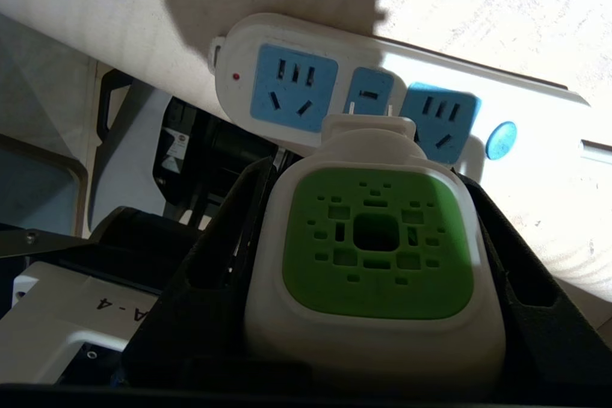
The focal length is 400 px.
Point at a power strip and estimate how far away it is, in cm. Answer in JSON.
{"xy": [299, 70], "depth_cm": 19.1}
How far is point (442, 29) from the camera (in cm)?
18.9
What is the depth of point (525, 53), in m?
0.19
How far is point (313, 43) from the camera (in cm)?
18.6
